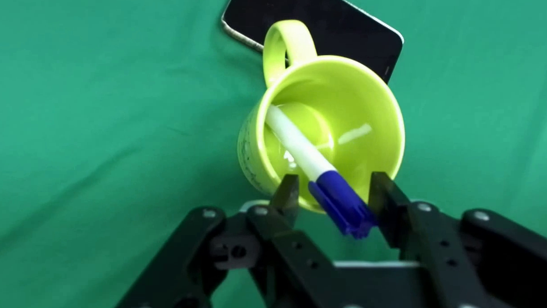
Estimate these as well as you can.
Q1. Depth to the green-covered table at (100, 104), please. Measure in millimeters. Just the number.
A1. 238

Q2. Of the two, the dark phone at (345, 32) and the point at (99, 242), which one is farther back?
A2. dark phone at (345, 32)

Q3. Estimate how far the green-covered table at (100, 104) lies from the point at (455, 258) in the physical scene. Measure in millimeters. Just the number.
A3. 239

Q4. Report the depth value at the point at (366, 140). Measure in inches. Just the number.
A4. 7.3

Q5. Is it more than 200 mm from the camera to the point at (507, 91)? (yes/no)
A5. yes

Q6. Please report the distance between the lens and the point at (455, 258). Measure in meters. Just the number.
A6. 0.089

